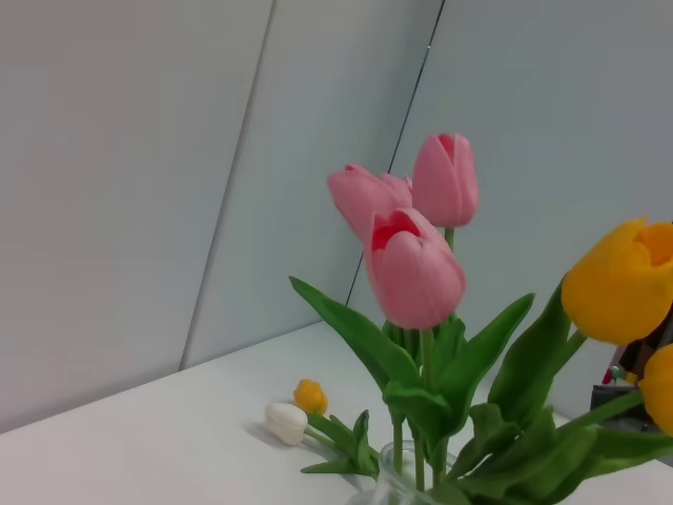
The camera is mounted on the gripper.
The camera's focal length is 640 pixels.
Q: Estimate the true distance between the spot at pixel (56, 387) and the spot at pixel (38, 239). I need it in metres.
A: Roughly 0.149 metres in a straight line.
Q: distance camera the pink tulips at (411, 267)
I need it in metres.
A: Around 0.224 metres.
